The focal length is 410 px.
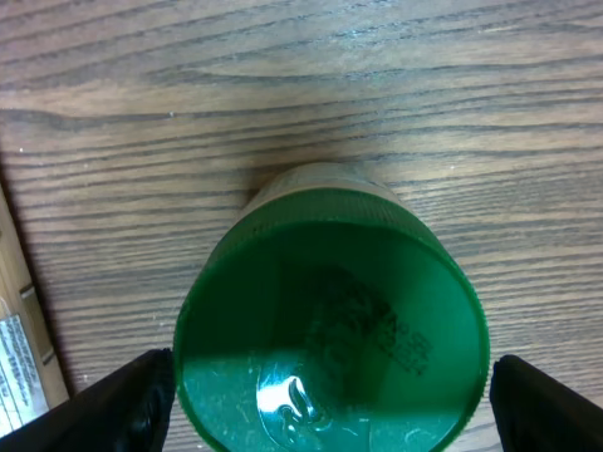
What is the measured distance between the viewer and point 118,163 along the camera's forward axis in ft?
0.523

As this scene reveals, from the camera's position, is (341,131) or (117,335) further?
(117,335)

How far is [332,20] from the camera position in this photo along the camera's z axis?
0.143m

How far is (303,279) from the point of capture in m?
0.079

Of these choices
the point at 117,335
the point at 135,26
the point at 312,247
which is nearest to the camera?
the point at 312,247

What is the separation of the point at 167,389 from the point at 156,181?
88mm

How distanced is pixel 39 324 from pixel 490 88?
19.7 cm

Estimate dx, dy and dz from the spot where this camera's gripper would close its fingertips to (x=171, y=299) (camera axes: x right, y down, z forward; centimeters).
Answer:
(-6.1, -0.4, 7.8)

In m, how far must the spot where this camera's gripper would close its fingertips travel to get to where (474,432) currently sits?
0.132

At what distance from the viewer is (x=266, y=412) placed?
0.083 m

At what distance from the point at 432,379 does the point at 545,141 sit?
0.116 m

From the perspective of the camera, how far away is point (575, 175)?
153 millimetres

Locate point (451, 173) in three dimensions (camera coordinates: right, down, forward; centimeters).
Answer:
(5.9, -2.0, 15.5)

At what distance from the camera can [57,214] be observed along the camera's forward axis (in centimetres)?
16.5

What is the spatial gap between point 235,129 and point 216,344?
0.309 feet

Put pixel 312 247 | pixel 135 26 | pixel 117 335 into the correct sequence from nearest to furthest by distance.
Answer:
pixel 312 247
pixel 135 26
pixel 117 335

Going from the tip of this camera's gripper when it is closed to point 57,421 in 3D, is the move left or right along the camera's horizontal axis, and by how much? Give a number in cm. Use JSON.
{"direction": "left", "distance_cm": 4.5}

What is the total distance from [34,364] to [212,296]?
0.413ft

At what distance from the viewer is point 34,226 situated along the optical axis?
0.546ft

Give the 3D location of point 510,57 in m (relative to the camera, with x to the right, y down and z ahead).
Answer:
(0.077, -0.063, 0.144)

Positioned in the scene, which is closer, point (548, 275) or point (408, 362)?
point (408, 362)

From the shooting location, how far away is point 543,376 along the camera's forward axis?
75mm

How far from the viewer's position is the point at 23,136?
0.158 m

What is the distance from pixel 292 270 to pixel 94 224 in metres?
0.117

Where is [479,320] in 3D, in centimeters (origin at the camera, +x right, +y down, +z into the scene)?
(3.6, 1.9, 8.1)

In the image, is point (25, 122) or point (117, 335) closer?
point (25, 122)

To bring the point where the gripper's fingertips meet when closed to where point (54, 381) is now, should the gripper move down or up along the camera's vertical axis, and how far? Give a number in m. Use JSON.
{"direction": "down", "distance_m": 0.029}
